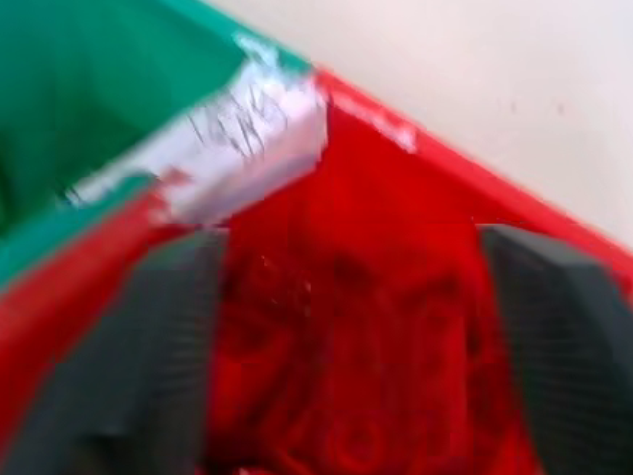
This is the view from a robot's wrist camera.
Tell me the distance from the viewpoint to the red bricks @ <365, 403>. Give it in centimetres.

16.0 centimetres or so.

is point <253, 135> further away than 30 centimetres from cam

no

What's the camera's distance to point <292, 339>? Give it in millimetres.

171 millimetres.

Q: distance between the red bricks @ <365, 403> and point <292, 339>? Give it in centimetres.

roughly 2.8 centimetres

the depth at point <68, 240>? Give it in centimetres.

It's 13.4 centimetres away.

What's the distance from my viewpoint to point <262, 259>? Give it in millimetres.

That's 185 millimetres.

